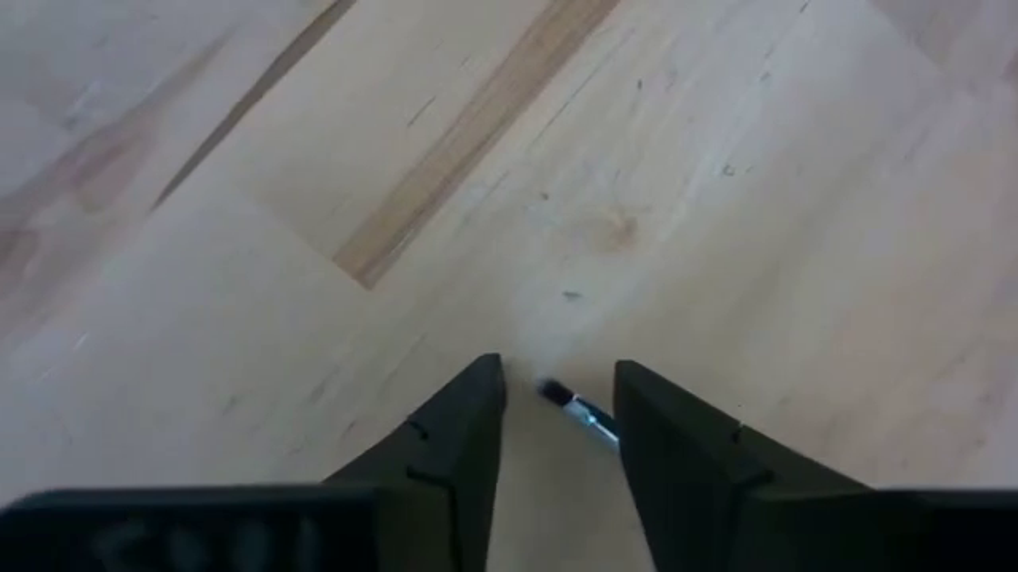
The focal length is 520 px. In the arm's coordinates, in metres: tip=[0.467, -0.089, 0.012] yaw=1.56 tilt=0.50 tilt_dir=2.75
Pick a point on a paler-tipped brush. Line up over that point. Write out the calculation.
Paler-tipped brush: pixel (581, 410)
Where the gripper would land: (561, 380)
Offset right in the image ~ 0.003 m
Offset up in the image ~ -0.006 m
Image right, in the arm's axes = (cos(yaw), sin(yaw)) = (cos(1.56), sin(1.56)) = (0.011, 1.000)
Image up, in the arm's axes = (-sin(yaw), cos(yaw)) = (-1.000, 0.011)
Move = offset right * image right + offset up * image up = 0.003 * (0.011, 1.000) + (-0.006) * (-1.000, 0.011) = (0.006, 0.003) m
New position = tip + move = (0.467, -0.089) + (0.006, 0.003) = (0.473, -0.086) m
Length of the move = sqrt(0.006**2 + 0.003**2) = 0.007 m
Lined up already (within 0.02 m)? 0.007 < 0.02, so yes
